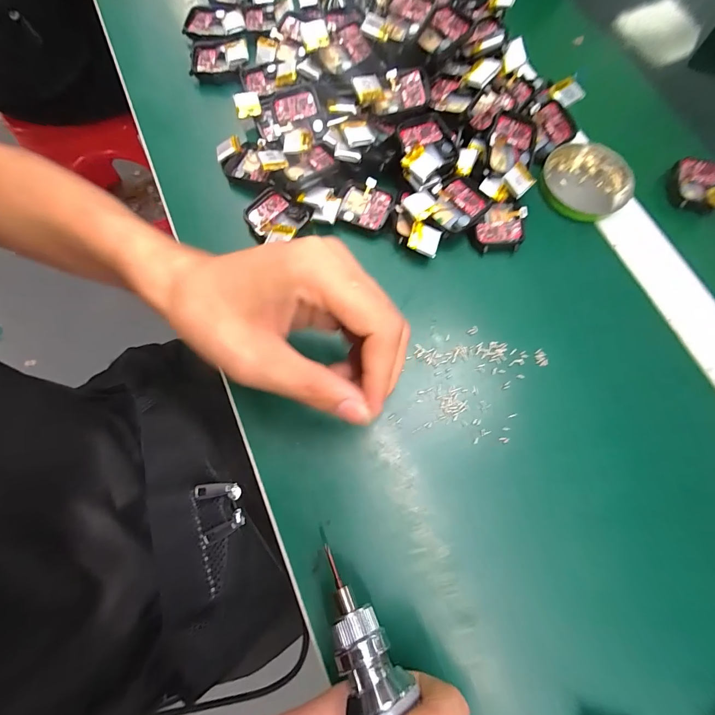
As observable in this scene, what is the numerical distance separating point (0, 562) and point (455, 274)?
351 mm

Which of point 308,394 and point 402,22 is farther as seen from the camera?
point 402,22

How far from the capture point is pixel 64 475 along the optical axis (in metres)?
0.275

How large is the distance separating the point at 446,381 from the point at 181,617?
28.9cm

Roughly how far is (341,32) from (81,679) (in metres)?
0.511

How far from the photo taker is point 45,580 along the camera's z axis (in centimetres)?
24.0

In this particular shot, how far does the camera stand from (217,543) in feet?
0.971

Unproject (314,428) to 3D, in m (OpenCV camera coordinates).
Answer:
(-0.028, 0.046, 0.226)

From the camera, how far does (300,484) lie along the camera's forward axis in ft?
0.716

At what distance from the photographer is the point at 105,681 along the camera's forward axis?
261mm

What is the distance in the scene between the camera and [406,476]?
0.712 ft

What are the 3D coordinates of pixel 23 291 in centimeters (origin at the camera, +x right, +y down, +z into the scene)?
(-59.1, -11.7, 61.4)

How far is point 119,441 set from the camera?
339mm

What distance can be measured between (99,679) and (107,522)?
0.108 m

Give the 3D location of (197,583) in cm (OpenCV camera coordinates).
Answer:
(-13.3, 18.8, 28.8)

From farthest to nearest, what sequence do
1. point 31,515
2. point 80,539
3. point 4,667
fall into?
1. point 80,539
2. point 31,515
3. point 4,667

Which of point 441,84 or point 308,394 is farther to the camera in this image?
point 441,84

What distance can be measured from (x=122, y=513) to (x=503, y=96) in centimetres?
46.8

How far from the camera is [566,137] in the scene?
27.7 cm

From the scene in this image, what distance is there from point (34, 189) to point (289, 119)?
0.566ft

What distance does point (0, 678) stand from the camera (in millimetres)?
206

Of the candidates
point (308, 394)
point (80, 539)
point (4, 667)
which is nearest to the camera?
point (308, 394)

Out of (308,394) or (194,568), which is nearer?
(308,394)
